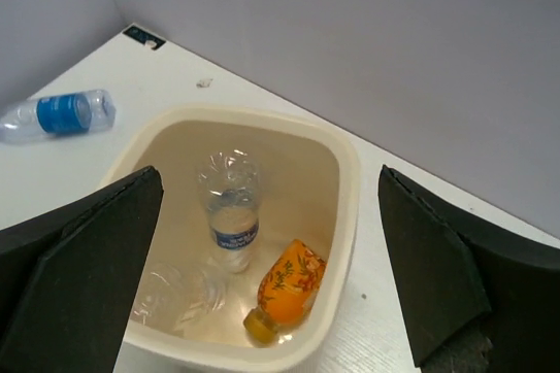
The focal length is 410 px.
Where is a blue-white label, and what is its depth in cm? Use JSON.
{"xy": [230, 241], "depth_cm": 42.1}
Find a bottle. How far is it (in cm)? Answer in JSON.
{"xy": [26, 121], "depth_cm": 68.4}
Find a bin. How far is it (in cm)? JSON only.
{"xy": [308, 159], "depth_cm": 37.0}
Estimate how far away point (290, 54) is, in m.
0.632
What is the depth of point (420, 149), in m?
0.597
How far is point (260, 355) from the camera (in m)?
0.250
